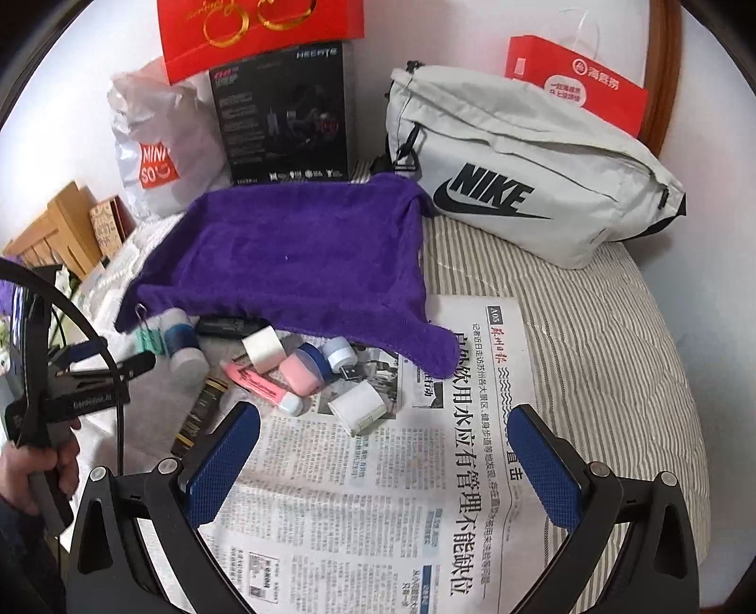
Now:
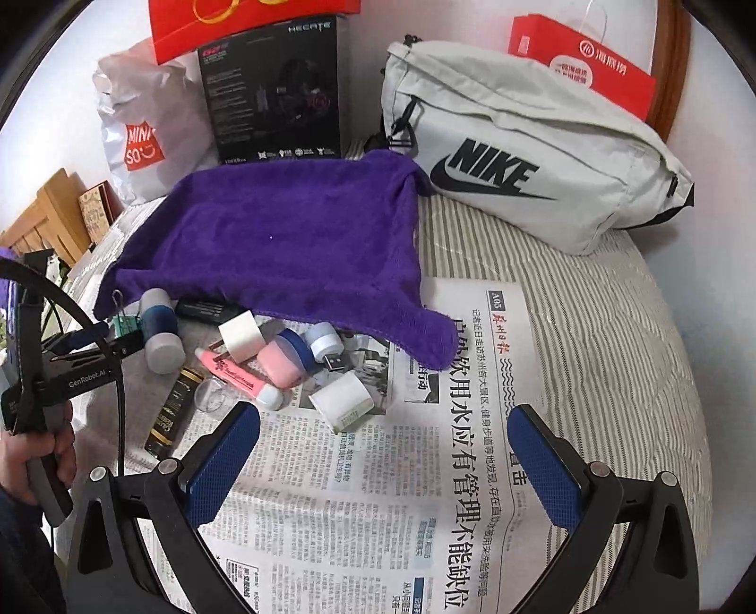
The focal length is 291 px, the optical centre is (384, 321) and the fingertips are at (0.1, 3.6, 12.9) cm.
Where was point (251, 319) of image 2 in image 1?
[272, 333]
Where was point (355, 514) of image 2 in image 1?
[370, 505]
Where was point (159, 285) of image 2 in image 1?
[179, 304]
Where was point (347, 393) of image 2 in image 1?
[362, 400]
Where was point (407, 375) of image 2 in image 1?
[414, 384]
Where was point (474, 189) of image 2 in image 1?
[474, 210]
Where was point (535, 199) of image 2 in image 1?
[531, 218]
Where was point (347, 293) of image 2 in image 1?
[359, 310]
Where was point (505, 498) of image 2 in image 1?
[503, 491]
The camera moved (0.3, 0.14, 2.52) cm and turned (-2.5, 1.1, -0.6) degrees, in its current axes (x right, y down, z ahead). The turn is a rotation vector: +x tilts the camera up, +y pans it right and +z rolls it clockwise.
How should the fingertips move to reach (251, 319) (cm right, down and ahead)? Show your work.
In image 1: (272, 333)
Lens distortion: too large to triangulate
Depth ≈ 19.9 cm
Right of the camera ≈ -9.8 cm
Down from the camera ≈ -0.2 cm
From the fingertips = (right, down, depth) - fingertips = (-9.8, -0.2, 19.9) - (0.1, 3.6, 12.9) = (-9.9, -3.8, 7.0) cm
Between the fingers? no
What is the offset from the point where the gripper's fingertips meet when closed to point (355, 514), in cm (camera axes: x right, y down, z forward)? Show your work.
In image 1: (370, 505)
Lens distortion: large, but it has little effect on this depth
Corrected for the turn = (370, 505) rotated by (2.5, -1.1, 0.6) degrees = (363, 488)
Shift in y = 488 - 514 = -26 px
Pixels from centre = 488 - 321 = 167 px
Depth = (focal length * move down - pixels from centre * move ahead) / shift = (291 * 0.14 - 167 * 2.52) / (-26) = (40.74 - 420.84) / (-26) = -380.1 / (-26) = 14.6 cm
Right of the camera ≈ -1.7 cm
Down from the camera ≈ 11.5 cm
From the fingertips = (right, down, depth) - fingertips = (-1.7, 11.5, 14.6) - (0.1, 3.6, 12.9) = (-1.8, 7.9, 1.7) cm
Between the fingers? no
